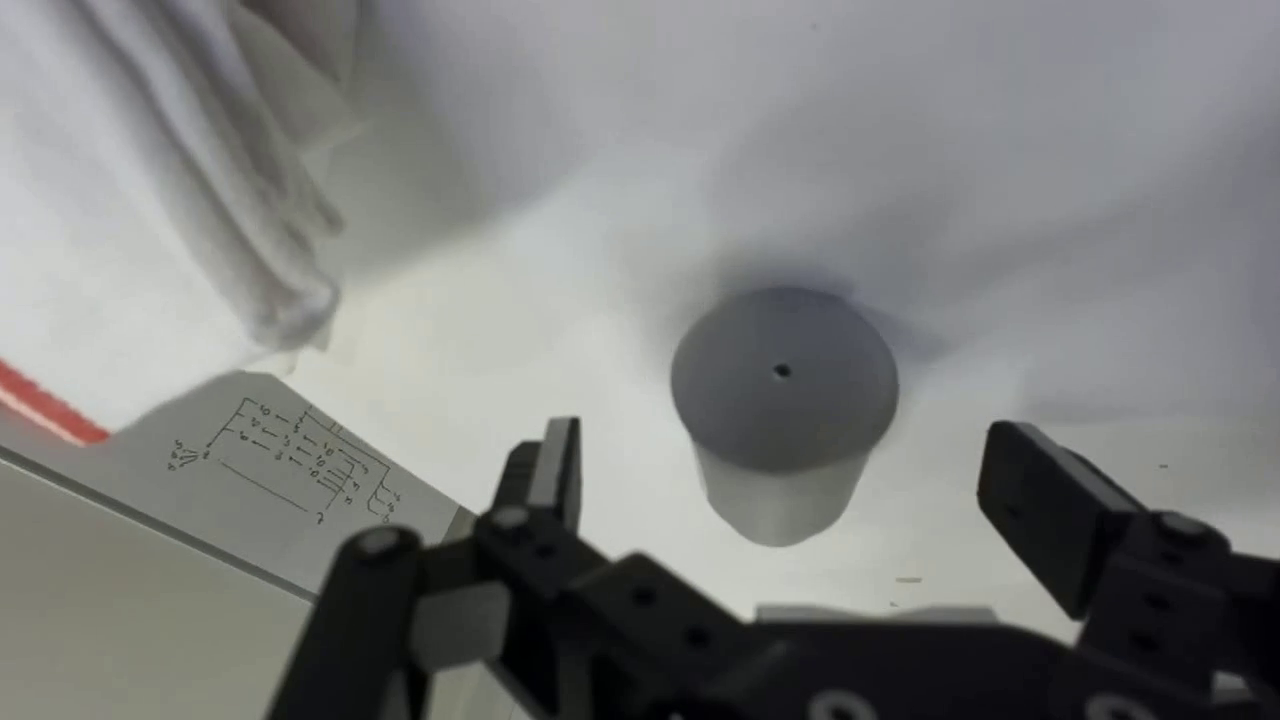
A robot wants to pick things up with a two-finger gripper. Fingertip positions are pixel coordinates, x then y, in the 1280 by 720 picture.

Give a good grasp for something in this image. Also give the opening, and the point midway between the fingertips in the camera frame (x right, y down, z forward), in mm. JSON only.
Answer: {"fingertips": [[675, 407], [900, 405]], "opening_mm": 55, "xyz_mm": [34, 11, 177]}

